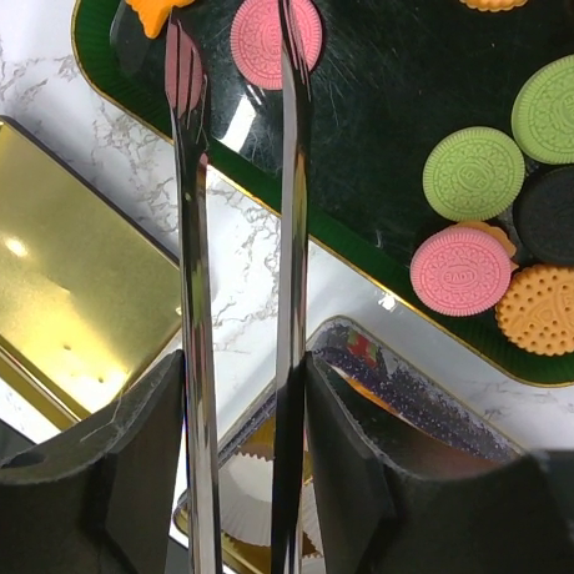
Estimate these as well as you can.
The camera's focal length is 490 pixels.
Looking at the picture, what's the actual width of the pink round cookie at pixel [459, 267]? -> 44mm.
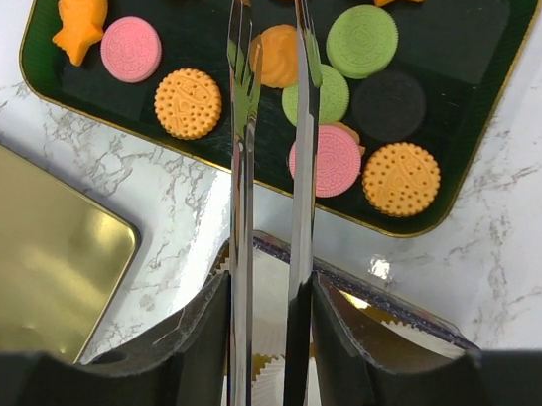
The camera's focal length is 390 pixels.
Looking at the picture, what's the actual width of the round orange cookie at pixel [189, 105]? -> 47mm.
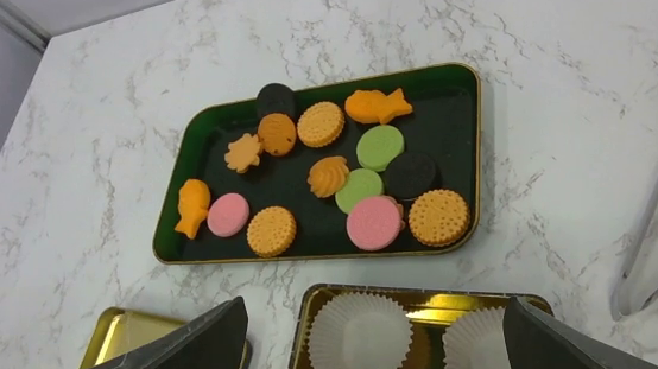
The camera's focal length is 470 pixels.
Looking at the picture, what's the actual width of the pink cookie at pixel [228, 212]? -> 45mm.
